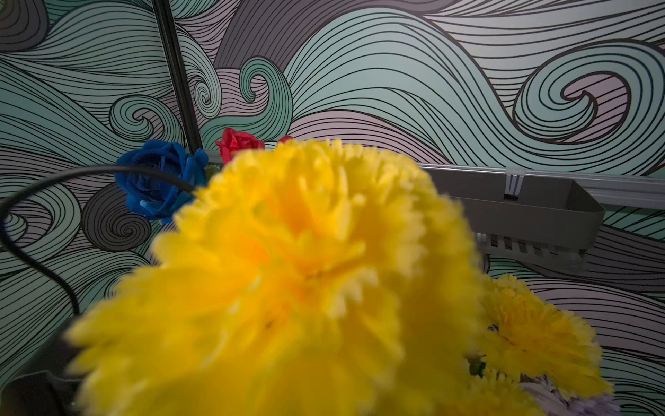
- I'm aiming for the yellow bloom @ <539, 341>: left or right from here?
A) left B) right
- B
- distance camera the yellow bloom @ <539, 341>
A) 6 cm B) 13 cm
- B
